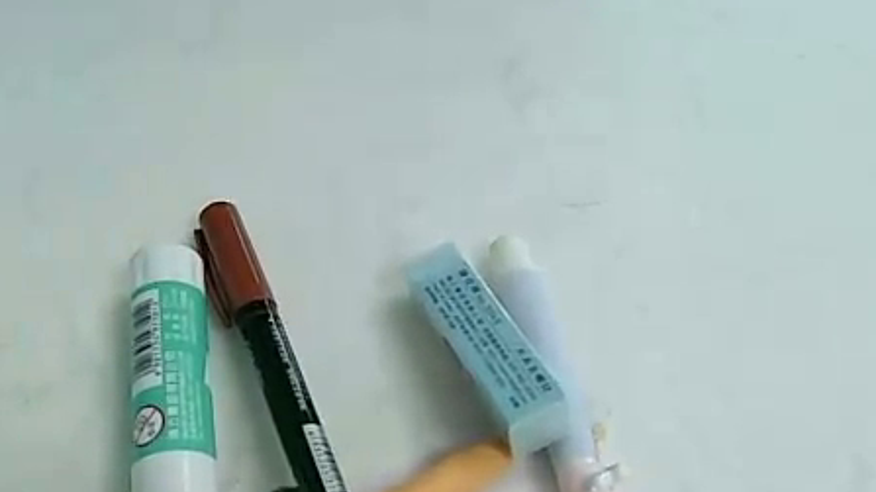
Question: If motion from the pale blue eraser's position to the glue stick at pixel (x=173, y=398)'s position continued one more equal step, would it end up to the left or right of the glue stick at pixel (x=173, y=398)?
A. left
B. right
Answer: A

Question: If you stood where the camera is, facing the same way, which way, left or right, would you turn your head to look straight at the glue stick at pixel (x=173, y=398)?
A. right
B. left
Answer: B

